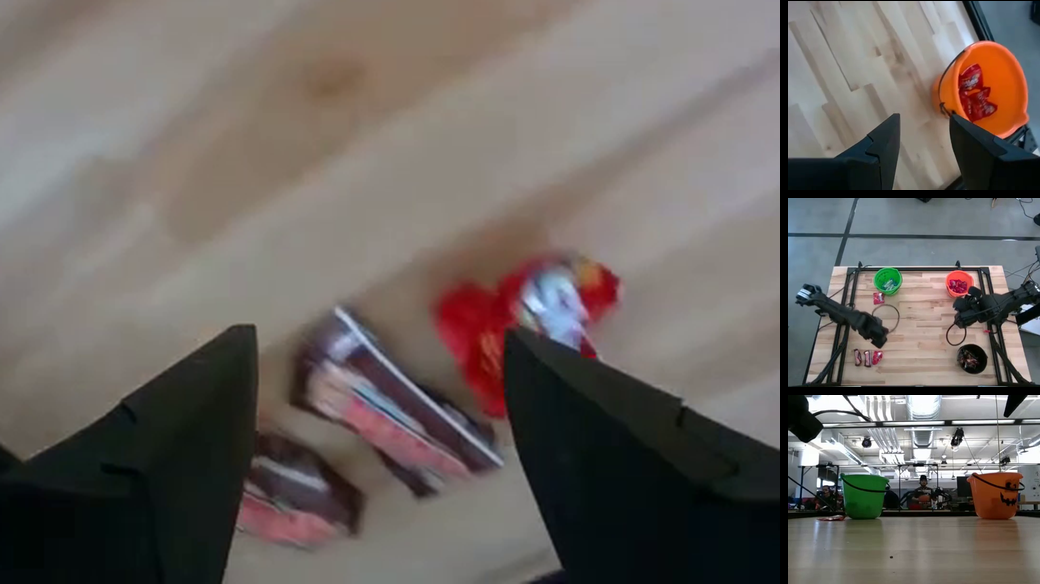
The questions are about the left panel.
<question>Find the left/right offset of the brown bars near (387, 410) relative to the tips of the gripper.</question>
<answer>right 1.1 cm</answer>
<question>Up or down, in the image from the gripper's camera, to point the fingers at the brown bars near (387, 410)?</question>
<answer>down</answer>
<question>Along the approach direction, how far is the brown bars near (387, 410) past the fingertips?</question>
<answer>about 8.3 cm</answer>
